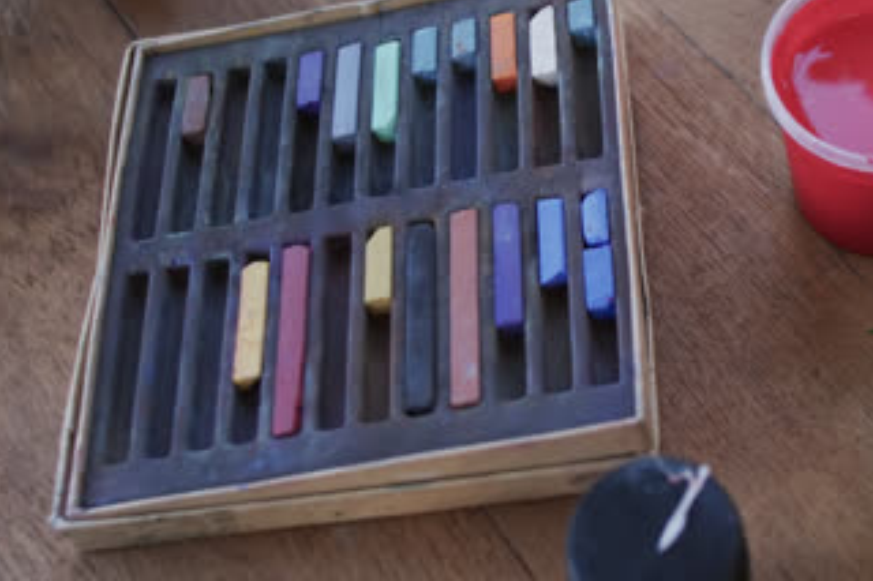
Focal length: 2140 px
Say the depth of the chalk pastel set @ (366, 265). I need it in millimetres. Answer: 633 millimetres.
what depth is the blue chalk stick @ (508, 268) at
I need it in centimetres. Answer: 62.3 centimetres.
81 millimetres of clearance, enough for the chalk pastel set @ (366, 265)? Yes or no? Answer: No.
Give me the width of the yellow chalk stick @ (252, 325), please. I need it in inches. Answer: 0.3 inches.
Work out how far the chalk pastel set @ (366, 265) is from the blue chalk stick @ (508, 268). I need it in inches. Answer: 1.7 inches.
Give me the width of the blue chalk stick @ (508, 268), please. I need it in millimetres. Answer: 9 millimetres.
